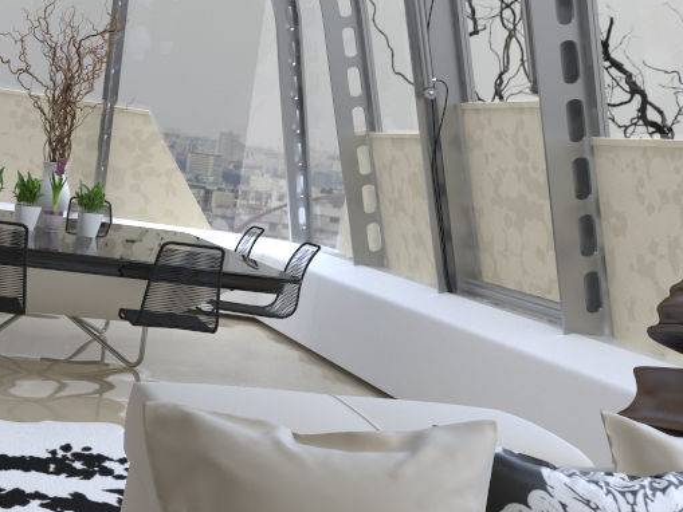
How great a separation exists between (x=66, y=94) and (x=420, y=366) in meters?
2.84

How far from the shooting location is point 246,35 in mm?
10297

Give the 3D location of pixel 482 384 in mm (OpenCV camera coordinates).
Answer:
(747, 680, 6377)

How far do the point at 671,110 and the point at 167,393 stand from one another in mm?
3693

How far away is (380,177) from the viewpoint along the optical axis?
8882 millimetres

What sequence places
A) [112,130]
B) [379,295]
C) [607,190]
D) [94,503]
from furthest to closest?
[112,130], [379,295], [607,190], [94,503]

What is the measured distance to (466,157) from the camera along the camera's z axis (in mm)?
7461

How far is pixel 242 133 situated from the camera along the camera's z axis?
10.6m

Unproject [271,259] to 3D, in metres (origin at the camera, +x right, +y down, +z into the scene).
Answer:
(-0.60, 0.03, 10.15)

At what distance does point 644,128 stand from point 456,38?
1948 mm

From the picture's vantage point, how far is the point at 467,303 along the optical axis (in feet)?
23.6

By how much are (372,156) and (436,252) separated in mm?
1646

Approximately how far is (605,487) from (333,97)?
696cm

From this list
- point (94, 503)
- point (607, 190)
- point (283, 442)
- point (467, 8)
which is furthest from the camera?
point (467, 8)

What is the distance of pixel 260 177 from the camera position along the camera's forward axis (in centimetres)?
1076

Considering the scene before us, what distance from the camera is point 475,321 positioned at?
6.74 meters

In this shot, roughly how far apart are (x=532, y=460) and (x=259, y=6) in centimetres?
850

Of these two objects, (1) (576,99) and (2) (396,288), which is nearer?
(1) (576,99)

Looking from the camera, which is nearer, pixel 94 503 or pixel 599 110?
pixel 94 503

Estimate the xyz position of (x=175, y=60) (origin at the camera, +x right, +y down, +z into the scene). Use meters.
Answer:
(-1.46, -1.71, 10.34)

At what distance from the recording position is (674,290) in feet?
12.7

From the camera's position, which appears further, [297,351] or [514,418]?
[297,351]

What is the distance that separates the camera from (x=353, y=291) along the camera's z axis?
27.2 ft
